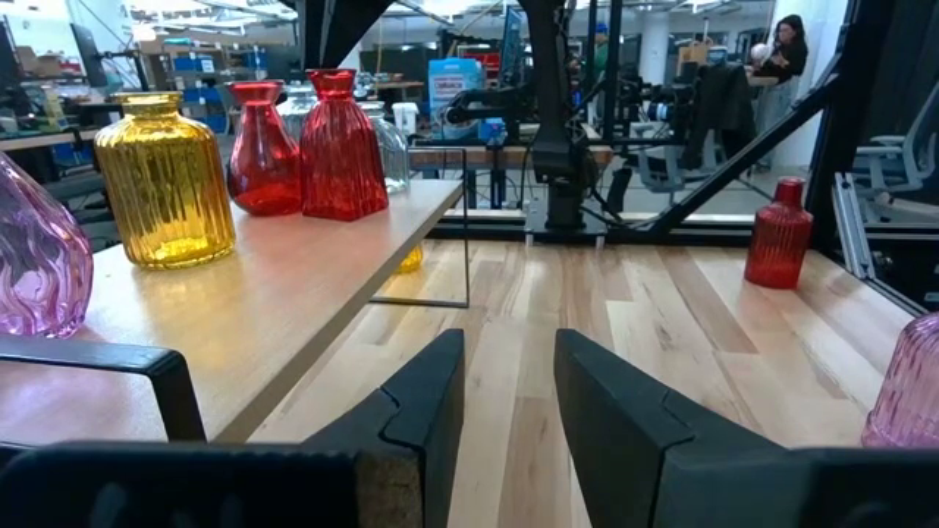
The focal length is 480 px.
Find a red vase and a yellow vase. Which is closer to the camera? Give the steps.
Red vase: pixel (344, 191), depth ≈ 36.5 cm
Yellow vase: pixel (157, 147), depth ≈ 24.9 cm
Depths: 24.9 < 36.5
Closer to the camera: yellow vase
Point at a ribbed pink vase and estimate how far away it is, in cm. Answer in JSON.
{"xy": [47, 263], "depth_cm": 18.9}
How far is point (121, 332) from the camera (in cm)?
20.5
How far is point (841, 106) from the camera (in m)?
0.617
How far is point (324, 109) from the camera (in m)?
0.353
